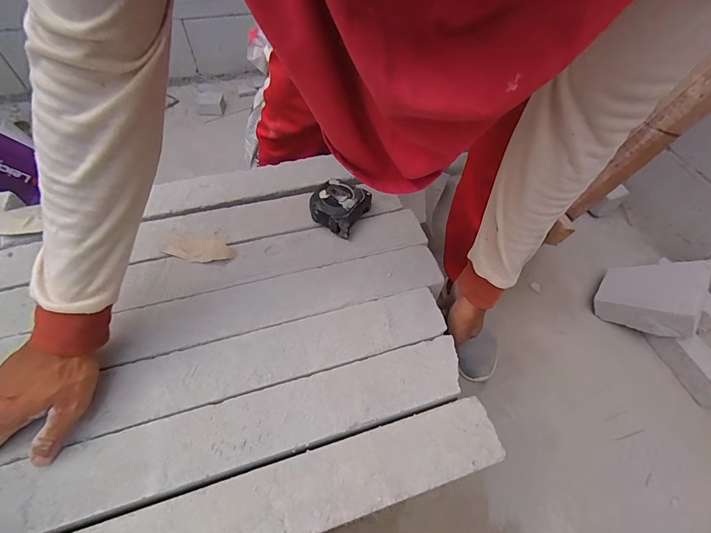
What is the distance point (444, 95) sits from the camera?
7.27 inches

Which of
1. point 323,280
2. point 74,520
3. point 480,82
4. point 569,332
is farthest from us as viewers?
point 569,332

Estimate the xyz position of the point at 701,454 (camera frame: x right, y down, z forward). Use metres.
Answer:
(0.774, 0.422, 0.768)

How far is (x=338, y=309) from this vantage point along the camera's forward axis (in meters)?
0.486

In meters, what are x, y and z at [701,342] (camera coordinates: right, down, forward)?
(0.825, 0.183, 0.824)

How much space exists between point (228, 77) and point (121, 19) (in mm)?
1305

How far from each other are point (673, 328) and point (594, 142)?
0.762m

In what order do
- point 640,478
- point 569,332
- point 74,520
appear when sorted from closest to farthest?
point 74,520
point 640,478
point 569,332

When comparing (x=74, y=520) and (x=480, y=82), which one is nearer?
(x=480, y=82)

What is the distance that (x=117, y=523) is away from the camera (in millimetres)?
345

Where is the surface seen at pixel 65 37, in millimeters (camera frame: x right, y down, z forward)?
(-208, -164, 267)

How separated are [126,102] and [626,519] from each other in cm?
102.3

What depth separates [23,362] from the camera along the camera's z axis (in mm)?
363

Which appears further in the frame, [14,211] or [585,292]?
[585,292]

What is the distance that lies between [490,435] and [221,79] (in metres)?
1.467

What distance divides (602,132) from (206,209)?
52.6 cm

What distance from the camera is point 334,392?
422 mm

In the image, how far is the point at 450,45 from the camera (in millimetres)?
179

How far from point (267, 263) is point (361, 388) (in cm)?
22.6

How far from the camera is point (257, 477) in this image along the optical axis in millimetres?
370

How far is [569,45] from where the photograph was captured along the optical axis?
16.4cm

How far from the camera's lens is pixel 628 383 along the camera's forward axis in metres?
0.851

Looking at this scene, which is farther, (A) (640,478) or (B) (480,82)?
(A) (640,478)
